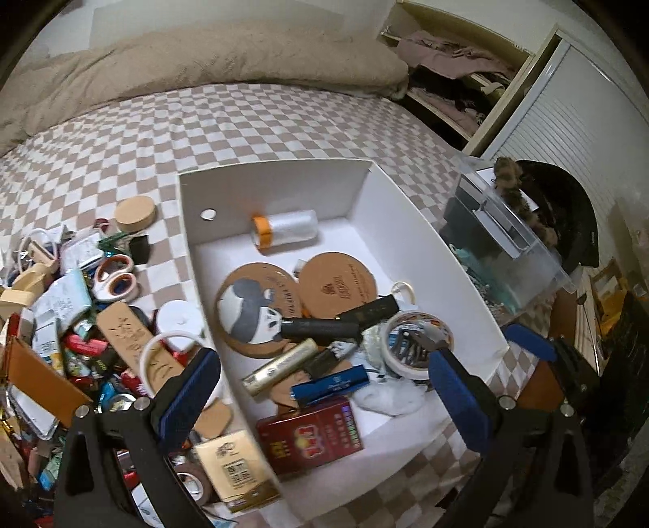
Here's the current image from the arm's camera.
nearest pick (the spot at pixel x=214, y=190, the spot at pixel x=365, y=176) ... the spot at pixel x=214, y=190
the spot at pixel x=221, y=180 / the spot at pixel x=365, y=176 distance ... 8.1 in
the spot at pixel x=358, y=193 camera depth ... 14.4 in
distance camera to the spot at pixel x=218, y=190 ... 9.9 in
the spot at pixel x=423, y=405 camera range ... 9.2 in
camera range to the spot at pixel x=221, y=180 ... 9.6 in
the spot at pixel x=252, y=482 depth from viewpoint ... 6.2 in
